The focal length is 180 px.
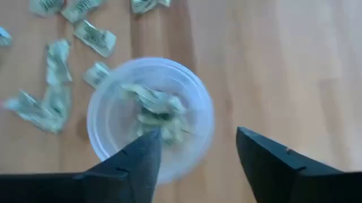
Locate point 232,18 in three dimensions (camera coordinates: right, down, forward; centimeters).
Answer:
(7.1, -12.3, 26.8)

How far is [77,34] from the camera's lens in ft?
0.82

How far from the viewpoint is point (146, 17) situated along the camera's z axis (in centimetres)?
26.1

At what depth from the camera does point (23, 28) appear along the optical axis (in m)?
0.25

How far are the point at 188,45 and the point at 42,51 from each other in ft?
0.65

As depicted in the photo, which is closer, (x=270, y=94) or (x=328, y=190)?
(x=328, y=190)

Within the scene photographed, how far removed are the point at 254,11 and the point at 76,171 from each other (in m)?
0.33

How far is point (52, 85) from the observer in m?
0.23

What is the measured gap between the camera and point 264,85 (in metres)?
0.26

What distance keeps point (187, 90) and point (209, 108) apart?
27 mm

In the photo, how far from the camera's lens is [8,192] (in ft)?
0.12

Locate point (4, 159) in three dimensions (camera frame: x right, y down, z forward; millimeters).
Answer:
(-219, 69, 222)

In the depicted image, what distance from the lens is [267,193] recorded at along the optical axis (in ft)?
0.24

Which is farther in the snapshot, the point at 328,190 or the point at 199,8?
the point at 199,8

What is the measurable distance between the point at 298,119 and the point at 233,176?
4.66 inches

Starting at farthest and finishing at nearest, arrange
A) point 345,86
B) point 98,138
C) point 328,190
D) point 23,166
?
point 345,86 > point 23,166 > point 98,138 > point 328,190

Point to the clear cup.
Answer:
(150,115)

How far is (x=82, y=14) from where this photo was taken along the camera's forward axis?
0.25 meters
